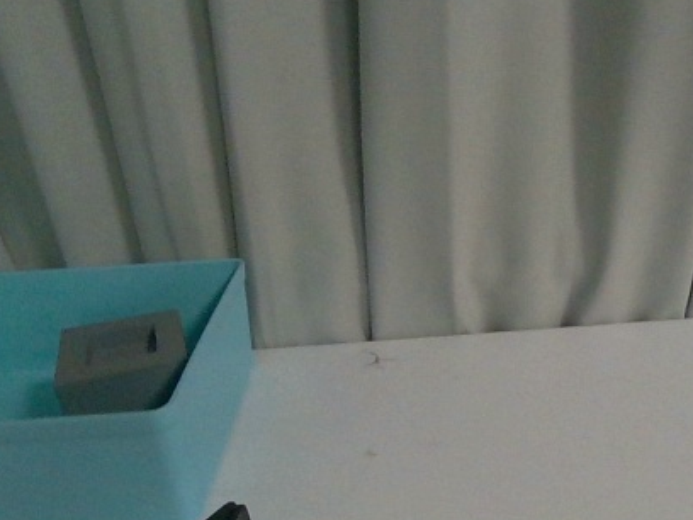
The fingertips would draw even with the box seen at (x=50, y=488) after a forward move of 9.8 inches.
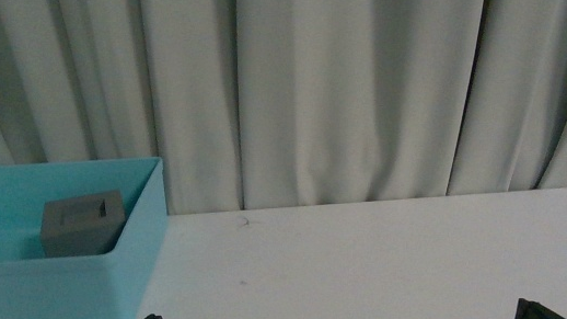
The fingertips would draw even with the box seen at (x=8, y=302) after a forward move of 9.8 inches.
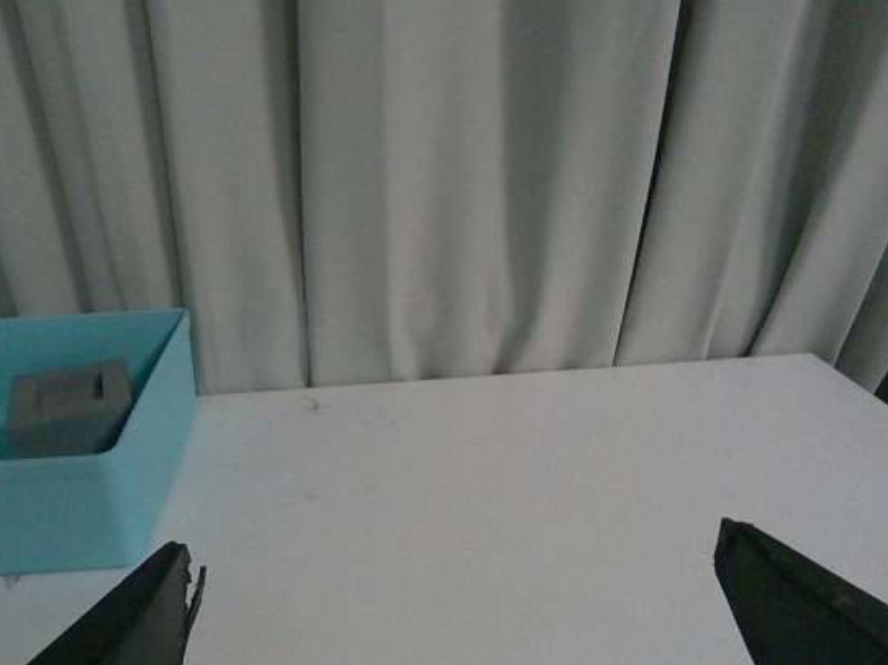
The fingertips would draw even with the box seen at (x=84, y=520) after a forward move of 10.0 inches.
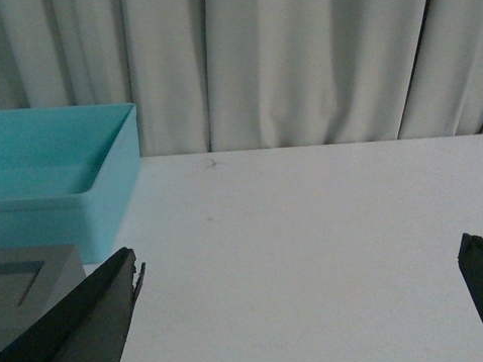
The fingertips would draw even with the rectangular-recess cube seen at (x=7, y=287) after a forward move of 6.5 inches.
